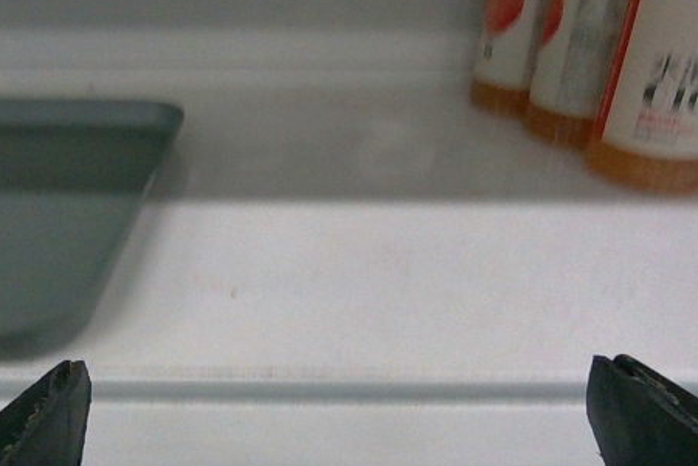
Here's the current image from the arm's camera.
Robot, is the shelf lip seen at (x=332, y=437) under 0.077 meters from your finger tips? No
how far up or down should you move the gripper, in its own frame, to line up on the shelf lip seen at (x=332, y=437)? Down by 0.097 meters
